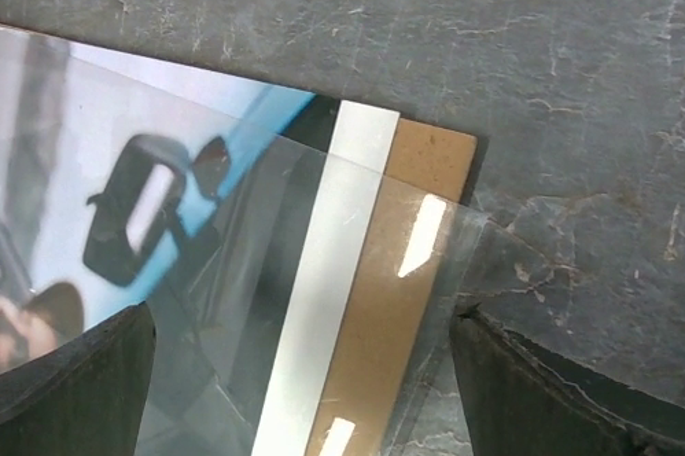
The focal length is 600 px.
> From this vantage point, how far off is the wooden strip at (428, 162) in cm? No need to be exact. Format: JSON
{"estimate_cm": 15}
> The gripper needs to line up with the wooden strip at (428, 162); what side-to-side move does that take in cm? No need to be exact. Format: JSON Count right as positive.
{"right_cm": 3}
